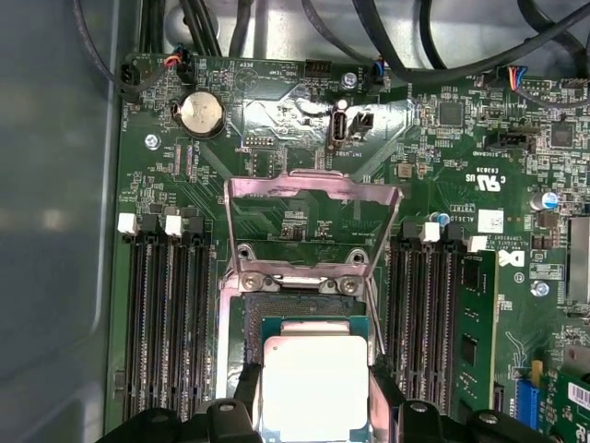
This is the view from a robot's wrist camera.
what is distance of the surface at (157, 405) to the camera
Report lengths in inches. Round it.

Somewhere near 7 inches.

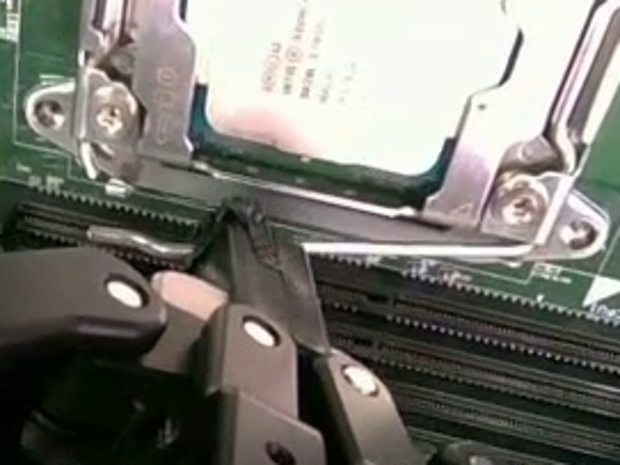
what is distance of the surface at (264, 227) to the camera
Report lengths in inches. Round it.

Somewhere near 6 inches.

